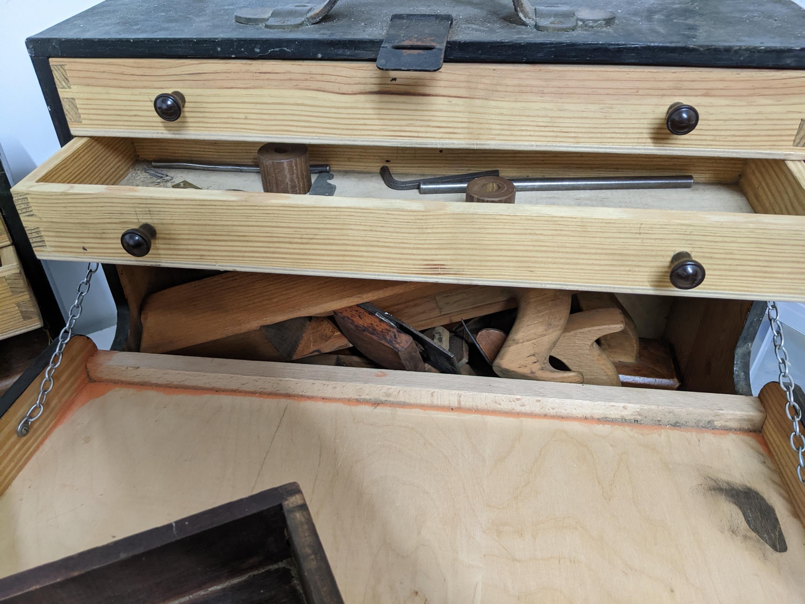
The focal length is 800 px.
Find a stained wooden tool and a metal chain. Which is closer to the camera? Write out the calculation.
Stained wooden tool: at (246, 306), depth ≈ 69.0 cm
Metal chain: at (57, 354), depth ≈ 58.9 cm
Depths: 58.9 < 69.0
Closer: metal chain
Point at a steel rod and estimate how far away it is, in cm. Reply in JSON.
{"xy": [574, 184], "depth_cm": 62.5}
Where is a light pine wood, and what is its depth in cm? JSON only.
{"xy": [430, 389], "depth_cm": 59.9}
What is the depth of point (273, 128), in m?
0.562
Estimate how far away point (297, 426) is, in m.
0.580
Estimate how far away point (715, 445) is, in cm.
56.7
